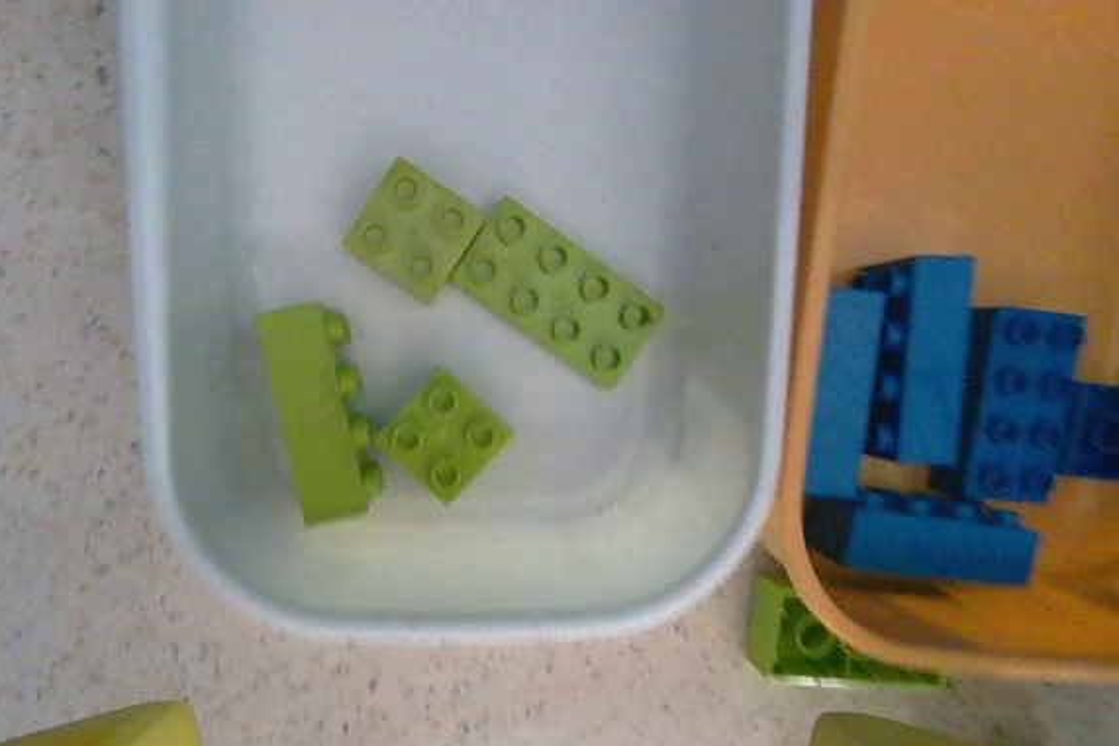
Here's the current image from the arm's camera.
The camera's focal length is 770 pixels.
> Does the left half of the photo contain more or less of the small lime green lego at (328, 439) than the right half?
More.
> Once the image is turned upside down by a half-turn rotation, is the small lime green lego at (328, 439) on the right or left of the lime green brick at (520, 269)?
Right.
